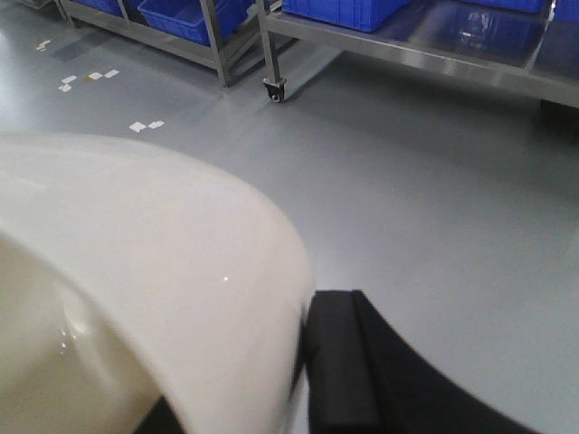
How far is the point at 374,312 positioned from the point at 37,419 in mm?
162

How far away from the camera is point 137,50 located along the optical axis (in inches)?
96.88

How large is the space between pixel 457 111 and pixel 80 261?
1786 millimetres

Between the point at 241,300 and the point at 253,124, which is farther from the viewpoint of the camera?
the point at 253,124

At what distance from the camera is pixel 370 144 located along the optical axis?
1.729 meters

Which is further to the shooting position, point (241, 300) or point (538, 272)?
point (538, 272)

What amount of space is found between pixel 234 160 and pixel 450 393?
174.2cm

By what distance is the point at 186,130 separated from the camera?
1914 millimetres

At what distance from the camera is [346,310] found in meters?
0.103

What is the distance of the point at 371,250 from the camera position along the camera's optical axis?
1.366 m

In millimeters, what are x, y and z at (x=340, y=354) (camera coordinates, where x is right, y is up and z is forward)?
(10, -30, 87)

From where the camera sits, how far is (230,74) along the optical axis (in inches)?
83.26

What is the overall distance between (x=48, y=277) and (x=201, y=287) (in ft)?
0.382

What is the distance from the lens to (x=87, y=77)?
238.8 cm

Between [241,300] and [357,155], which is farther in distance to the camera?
[357,155]

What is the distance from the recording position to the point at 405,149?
166.0 centimetres

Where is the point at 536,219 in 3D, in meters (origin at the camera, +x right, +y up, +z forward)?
(0.749, -0.054, 1.364)
